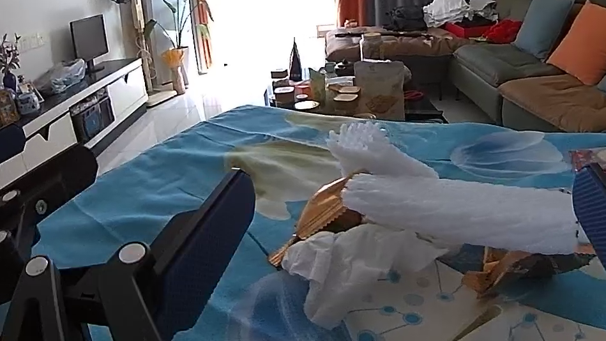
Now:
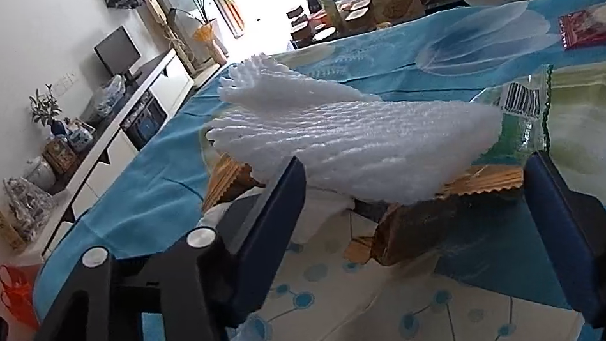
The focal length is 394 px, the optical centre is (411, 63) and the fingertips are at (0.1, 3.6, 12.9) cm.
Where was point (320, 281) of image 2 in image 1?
[421, 306]
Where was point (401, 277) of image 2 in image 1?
[499, 304]
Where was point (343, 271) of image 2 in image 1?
[439, 300]
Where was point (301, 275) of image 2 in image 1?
[402, 300]
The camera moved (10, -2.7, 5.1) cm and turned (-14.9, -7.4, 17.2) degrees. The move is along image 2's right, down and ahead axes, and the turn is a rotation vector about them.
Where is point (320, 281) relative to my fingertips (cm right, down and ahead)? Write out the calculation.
Same point in image 1: (421, 306)
Lens distortion: too large to triangulate
Depth by eye ≈ 15.0 cm
Right of the camera ≈ -4.0 cm
Down from the camera ≈ 9.6 cm
Offset = (right, down, depth) − fingertips = (-4.0, 9.6, 15.0) − (0.1, 3.6, 12.9) = (-4.1, 6.0, 2.1) cm
Between the fingers? no
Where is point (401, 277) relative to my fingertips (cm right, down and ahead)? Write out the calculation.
Same point in image 1: (499, 304)
Lens distortion: too large to triangulate
Depth by eye ≈ 13.9 cm
Right of the camera ≈ -0.4 cm
Down from the camera ≈ 8.5 cm
Offset = (right, down, depth) − fingertips = (-0.4, 8.5, 13.9) − (0.1, 3.6, 12.9) = (-0.5, 4.9, 1.0) cm
Between the fingers? no
